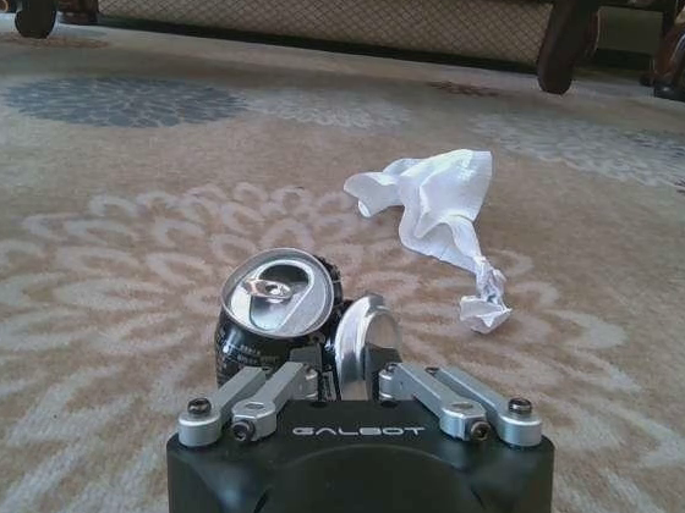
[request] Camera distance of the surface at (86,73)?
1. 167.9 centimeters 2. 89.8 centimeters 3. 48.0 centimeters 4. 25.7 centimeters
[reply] 2. 89.8 centimeters
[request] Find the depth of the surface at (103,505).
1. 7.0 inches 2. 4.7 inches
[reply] 1. 7.0 inches
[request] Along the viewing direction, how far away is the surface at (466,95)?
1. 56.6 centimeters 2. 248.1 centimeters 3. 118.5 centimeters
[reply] 3. 118.5 centimeters
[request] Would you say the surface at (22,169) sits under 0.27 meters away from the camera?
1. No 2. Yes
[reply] 1. No
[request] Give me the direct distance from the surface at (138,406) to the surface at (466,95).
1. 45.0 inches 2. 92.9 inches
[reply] 1. 45.0 inches
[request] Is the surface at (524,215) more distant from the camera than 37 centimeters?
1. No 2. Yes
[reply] 2. Yes
